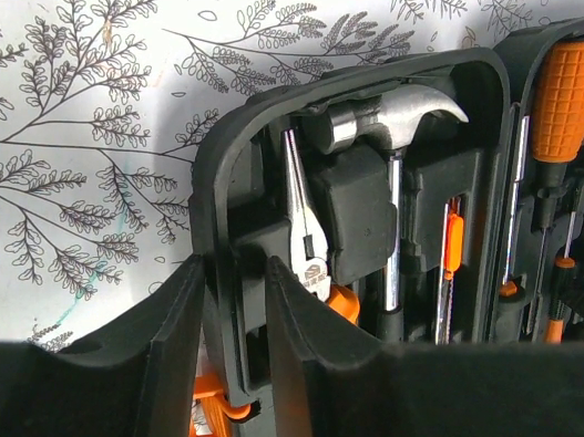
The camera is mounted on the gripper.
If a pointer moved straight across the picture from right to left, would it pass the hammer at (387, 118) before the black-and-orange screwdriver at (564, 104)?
no
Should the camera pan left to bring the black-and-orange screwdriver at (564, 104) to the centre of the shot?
no
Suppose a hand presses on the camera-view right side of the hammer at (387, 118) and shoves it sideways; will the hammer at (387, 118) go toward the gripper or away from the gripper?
toward the gripper
